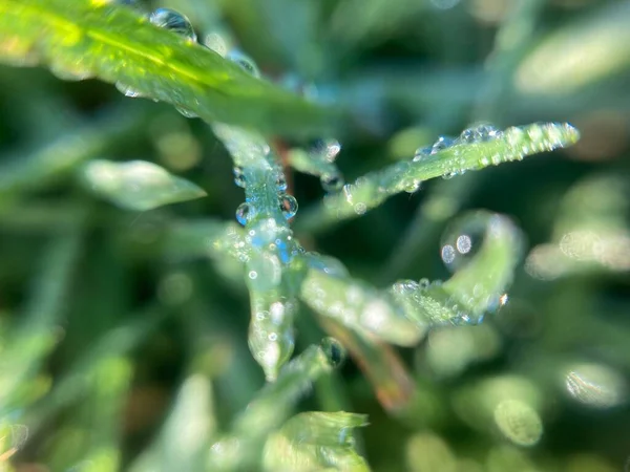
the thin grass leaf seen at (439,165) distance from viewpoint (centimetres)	4.5
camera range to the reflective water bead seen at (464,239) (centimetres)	5.8
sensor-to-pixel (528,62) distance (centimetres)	6.2
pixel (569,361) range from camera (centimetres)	6.0
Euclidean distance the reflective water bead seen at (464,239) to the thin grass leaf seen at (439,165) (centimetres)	1.4
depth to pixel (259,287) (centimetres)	4.4
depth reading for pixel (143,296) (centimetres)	6.3
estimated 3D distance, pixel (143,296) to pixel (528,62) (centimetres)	2.6
